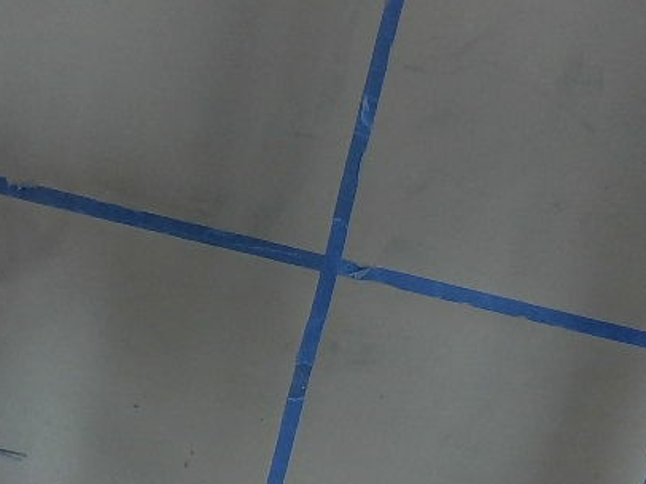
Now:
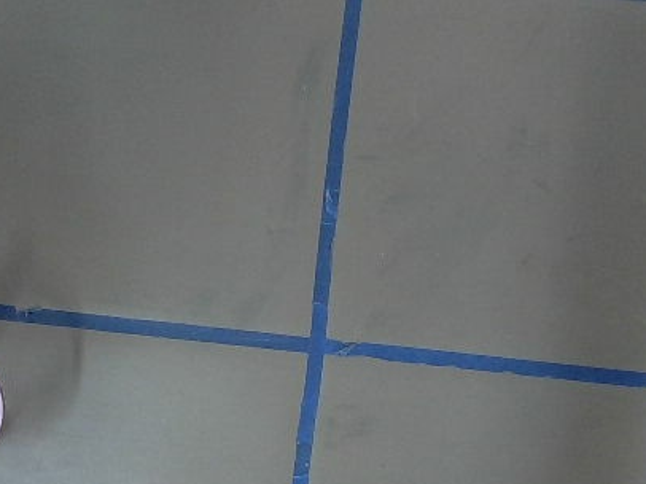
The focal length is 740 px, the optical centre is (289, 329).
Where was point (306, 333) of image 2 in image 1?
[321, 250]
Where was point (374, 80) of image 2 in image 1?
out of view
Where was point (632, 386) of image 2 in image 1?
[641, 346]
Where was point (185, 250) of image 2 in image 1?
[202, 142]
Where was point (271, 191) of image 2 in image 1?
[304, 90]
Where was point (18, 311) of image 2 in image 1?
[10, 184]
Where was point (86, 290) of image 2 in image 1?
[88, 171]
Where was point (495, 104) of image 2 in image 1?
[555, 30]
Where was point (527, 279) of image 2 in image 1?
[556, 223]
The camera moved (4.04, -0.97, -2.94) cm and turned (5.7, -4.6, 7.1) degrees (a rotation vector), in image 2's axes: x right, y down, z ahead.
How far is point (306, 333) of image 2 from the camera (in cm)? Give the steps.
In image 1: (321, 250)
Lens distortion: small
With the camera's turn undone = (321, 250) rotated by (-5.7, 4.6, -7.1) degrees = (375, 316)
Disparity in x = 375 − 306 = 69 px
Pixels from centre = 375 − 289 = 86 px
Depth = (focal length × move right − pixels from centre × move ahead) / disparity = (740 × 4.04 − 86 × (-2.94)) / 69 = (2989.6 − (-252.84)) / 69 = 3242.44 / 69 = 47.0 cm
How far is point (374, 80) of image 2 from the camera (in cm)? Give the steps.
In image 1: out of view, so can't triangulate
Estimated depth ≈ 45.9 cm
